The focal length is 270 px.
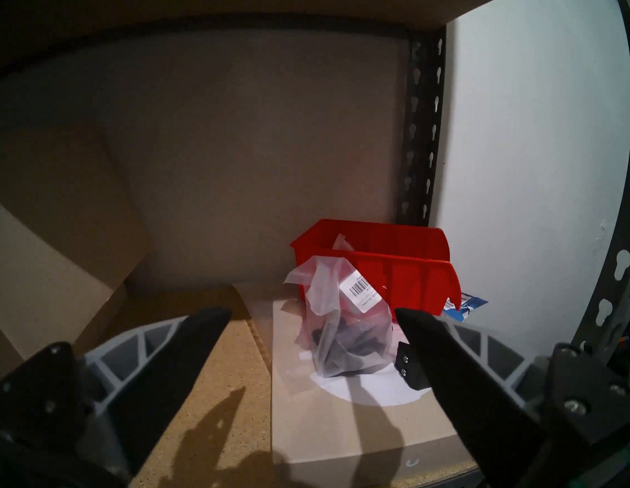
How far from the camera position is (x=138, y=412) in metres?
0.060

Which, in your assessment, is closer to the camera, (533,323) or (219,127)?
(219,127)

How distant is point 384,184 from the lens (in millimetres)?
412

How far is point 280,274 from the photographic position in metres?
0.444

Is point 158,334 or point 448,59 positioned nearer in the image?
point 158,334

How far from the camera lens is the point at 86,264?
0.221 meters

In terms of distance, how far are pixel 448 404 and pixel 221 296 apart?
1.205ft

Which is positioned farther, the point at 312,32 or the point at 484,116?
the point at 484,116

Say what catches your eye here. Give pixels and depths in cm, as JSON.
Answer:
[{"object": "bag", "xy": [338, 326], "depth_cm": 20.0}]

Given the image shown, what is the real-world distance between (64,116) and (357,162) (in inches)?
16.49

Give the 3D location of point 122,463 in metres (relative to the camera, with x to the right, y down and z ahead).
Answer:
(-0.047, 0.054, 0.052)

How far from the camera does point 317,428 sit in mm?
166

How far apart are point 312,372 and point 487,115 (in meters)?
0.461

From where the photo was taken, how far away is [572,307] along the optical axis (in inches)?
24.78

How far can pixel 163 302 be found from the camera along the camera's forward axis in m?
0.375

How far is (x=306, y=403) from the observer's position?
0.184 meters

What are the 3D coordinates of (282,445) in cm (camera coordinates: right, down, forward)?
(-2.0, 12.3, 15.3)

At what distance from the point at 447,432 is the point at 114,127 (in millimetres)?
476
